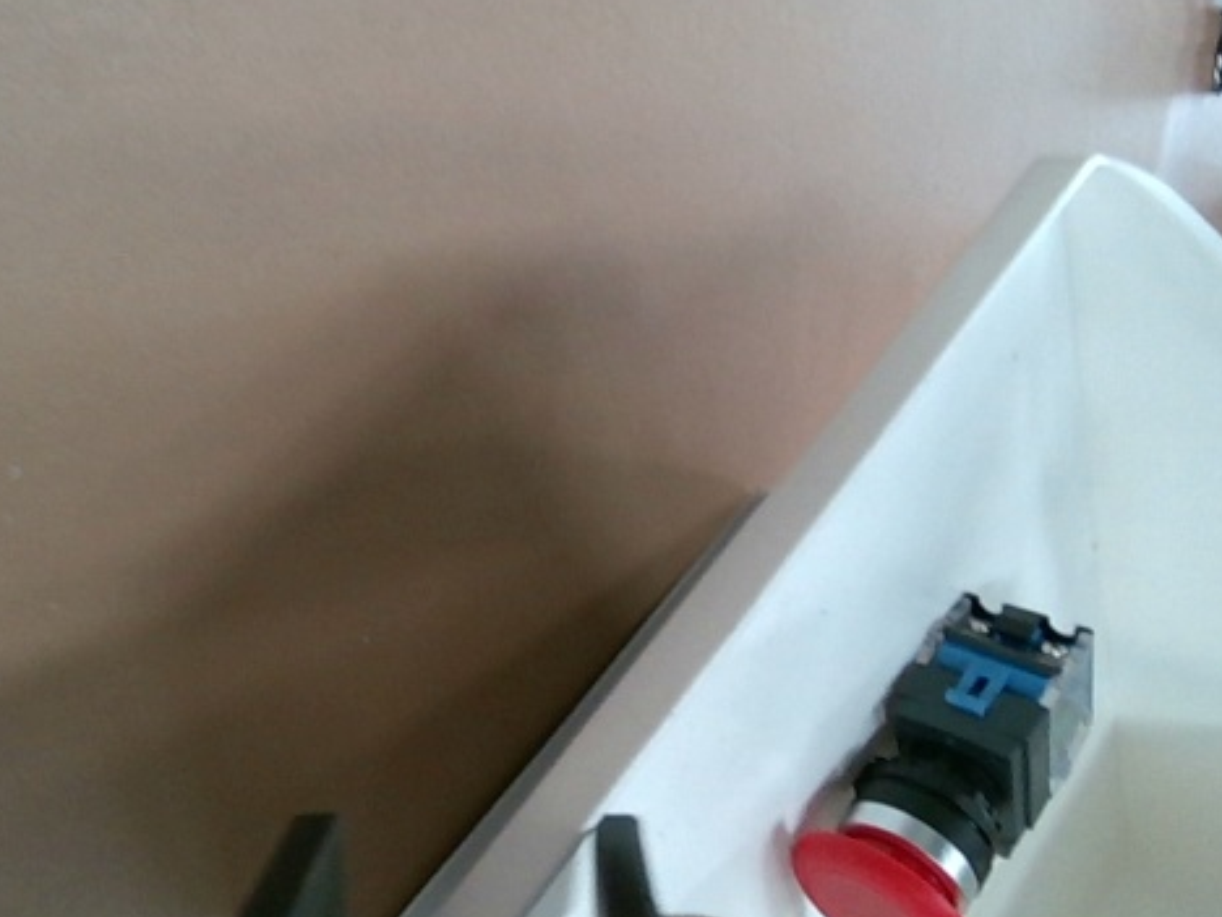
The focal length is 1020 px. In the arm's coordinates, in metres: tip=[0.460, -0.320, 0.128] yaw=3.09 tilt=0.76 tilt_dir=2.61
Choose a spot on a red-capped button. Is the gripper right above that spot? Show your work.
Red-capped button: pixel (870, 881)
Going straight down, the gripper lands at: (469, 869)
Error right in the picture ≈ 0.082 m
Error up in the picture ≈ -0.037 m
Picture right, in the arm's axes = (cos(yaw), sin(yaw)) = (cos(3.09), sin(3.09)) = (-0.999, 0.052)
Picture up, in the arm's axes = (-sin(yaw), cos(yaw)) = (-0.052, -0.999)
Move = error right × picture right + error up × picture up = 0.082 × (-0.999, 0.052) + (-0.037) × (-0.052, -0.999) = (-0.080, 0.041) m
New position = tip + move = (0.460, -0.320) + (-0.080, 0.041) = (0.380, -0.279) m
Length of the move = √((-0.080)² + 0.041²) = 0.090 m
Lined up (within 0.02 m)? 0.090 ≥ 0.02, so no
